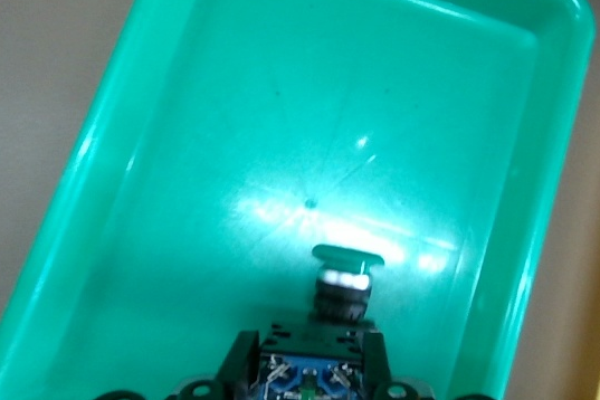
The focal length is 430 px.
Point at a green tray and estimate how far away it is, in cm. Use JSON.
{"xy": [367, 91], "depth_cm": 26.3}
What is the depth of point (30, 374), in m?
0.223
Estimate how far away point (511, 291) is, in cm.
23.2
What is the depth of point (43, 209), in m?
0.243
